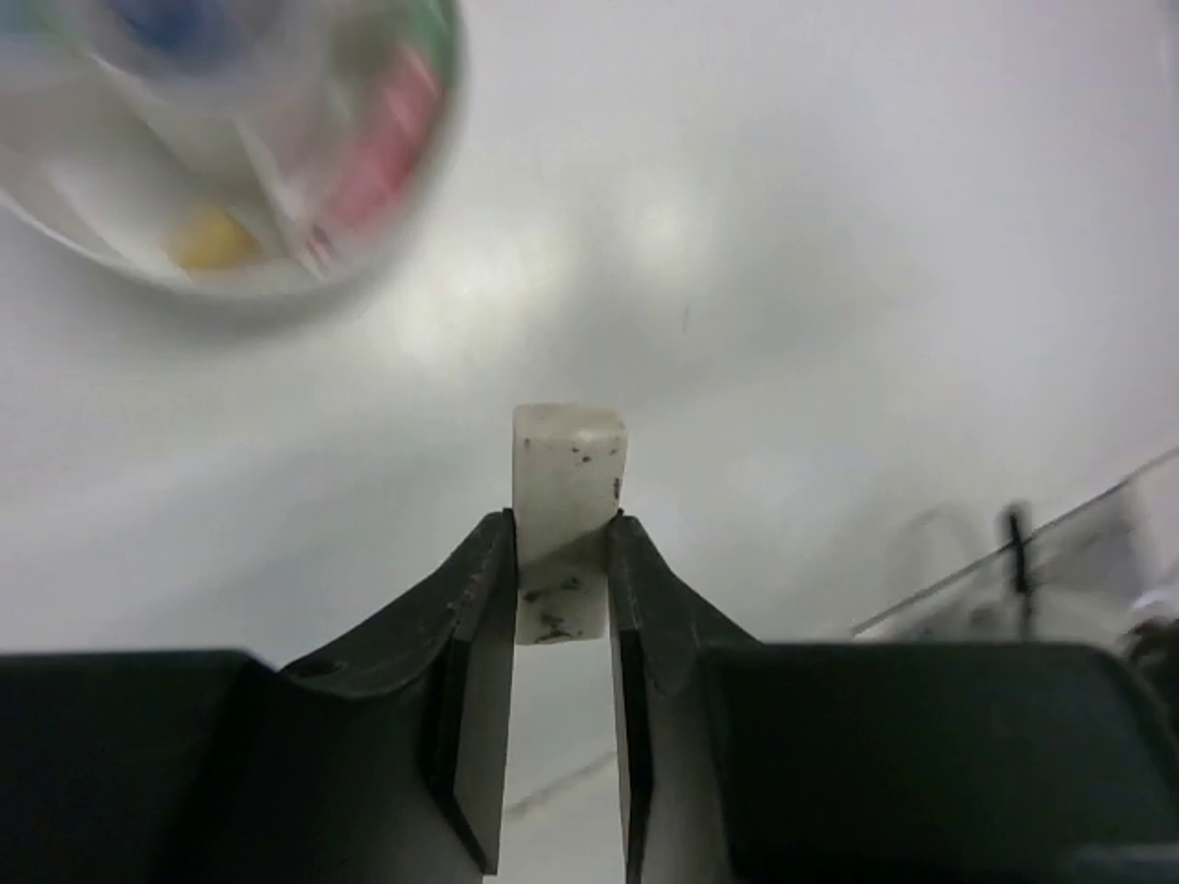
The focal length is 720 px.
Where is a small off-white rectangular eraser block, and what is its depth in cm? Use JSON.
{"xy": [566, 446], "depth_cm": 13.0}
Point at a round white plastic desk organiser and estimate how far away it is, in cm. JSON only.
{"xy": [87, 175], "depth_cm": 23.5}
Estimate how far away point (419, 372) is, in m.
0.317
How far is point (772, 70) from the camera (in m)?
0.358
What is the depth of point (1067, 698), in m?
0.032
